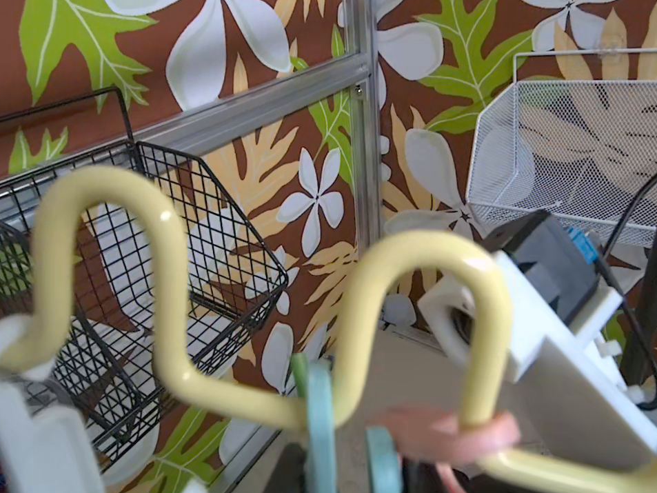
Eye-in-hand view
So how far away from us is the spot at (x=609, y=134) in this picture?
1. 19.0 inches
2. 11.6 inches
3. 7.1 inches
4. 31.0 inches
1.
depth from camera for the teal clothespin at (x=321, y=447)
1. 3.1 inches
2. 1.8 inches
1.
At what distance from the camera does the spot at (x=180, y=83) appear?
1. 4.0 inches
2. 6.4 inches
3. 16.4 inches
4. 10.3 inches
3.
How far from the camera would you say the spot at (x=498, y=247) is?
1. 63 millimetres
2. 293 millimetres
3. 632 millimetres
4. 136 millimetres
4.
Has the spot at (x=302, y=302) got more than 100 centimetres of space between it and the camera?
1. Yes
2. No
2.
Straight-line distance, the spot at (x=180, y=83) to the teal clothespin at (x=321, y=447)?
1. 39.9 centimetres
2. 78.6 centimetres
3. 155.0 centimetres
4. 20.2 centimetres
1.
